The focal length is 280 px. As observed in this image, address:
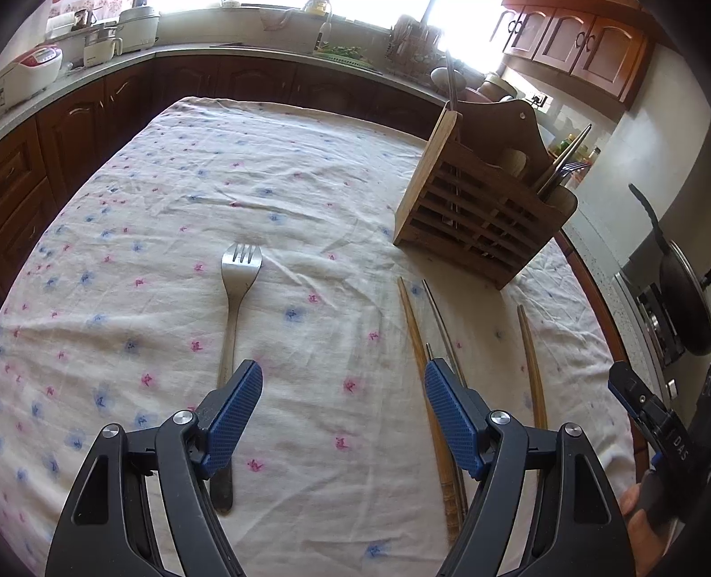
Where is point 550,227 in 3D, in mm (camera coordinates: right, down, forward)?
(191, -59, 216)

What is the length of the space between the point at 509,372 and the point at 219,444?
0.238m

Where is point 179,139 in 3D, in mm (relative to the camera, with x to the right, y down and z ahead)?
(-232, -202, 275)

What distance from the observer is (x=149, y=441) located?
58 mm

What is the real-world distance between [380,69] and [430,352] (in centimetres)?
161.4

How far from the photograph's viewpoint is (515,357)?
231 mm

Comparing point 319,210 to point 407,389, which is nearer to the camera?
point 407,389

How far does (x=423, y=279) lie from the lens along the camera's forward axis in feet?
0.809

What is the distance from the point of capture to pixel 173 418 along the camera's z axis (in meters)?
0.065

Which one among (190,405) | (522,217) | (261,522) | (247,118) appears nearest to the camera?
(261,522)

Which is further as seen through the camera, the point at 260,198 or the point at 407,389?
the point at 260,198

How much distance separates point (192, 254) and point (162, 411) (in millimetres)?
117

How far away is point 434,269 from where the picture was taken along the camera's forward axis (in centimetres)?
26.4

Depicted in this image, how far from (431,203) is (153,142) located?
1.170ft

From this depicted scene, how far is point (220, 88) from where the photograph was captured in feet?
2.903

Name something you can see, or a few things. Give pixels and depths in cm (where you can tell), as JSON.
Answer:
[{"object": "metal fork", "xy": [234, 310], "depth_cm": 16.6}, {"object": "black pan", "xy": [682, 287]}, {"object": "wooden utensil holder", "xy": [480, 212], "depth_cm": 22.4}, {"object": "flowered tablecloth", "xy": [175, 220], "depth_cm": 19.4}, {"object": "rice cooker", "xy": [29, 70]}]

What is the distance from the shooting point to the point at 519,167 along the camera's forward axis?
18.8 centimetres

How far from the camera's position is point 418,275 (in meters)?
0.250
